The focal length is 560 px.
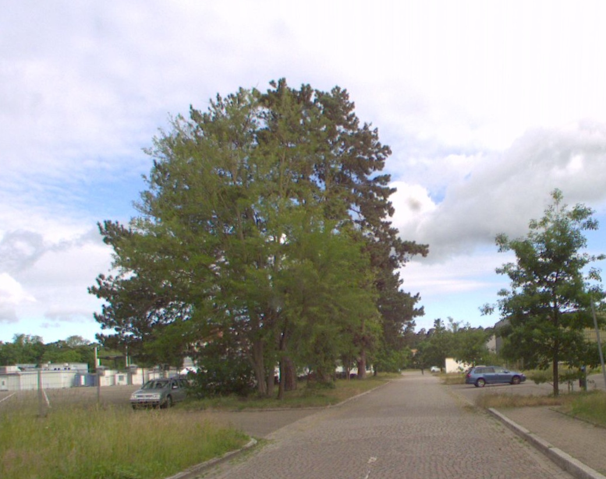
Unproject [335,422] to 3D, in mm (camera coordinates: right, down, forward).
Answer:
(919, 5256, 16112)

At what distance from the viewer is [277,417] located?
19.7m

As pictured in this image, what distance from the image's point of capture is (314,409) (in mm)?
23497

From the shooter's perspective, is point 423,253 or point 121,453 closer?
point 121,453

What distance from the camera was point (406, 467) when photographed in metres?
7.98

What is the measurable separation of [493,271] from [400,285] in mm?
41988

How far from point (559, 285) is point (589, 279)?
1.71 m

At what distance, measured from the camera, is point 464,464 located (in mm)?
8276

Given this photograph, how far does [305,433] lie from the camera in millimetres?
14011

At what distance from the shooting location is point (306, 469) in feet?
27.7

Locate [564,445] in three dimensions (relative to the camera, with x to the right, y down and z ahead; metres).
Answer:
(4.57, 3.47, 8.87)

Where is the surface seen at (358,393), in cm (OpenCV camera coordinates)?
(350, 935, 3452)

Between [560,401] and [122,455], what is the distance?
13.9 metres

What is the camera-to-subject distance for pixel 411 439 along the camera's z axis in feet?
37.0

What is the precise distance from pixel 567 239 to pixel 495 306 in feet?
11.3

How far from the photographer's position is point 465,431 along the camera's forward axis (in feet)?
40.1

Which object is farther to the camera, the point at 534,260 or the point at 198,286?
the point at 198,286

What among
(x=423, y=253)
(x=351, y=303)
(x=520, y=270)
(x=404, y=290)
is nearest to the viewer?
(x=520, y=270)

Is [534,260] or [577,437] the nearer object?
[577,437]

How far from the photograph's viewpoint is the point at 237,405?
80.2 feet

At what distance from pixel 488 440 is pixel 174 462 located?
6.10 m

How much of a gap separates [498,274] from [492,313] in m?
2.01

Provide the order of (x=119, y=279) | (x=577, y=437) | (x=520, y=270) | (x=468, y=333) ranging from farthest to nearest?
1. (x=468, y=333)
2. (x=119, y=279)
3. (x=520, y=270)
4. (x=577, y=437)
